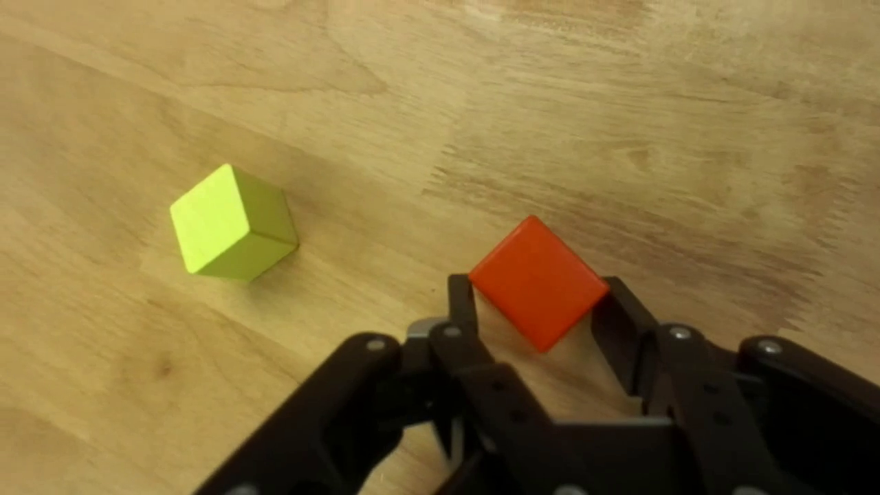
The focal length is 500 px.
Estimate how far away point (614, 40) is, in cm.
18.9
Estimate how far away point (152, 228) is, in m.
0.227
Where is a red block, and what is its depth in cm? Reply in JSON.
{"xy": [533, 277], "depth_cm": 15.2}
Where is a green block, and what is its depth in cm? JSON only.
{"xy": [230, 215], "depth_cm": 17.8}
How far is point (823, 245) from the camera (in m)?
0.163
